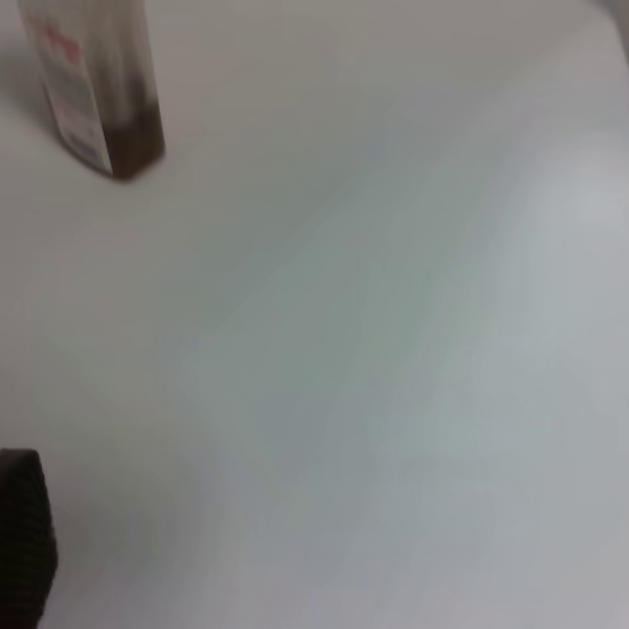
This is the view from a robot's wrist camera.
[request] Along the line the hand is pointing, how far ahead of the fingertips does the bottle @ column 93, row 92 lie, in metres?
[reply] 0.32 metres along the approach axis.
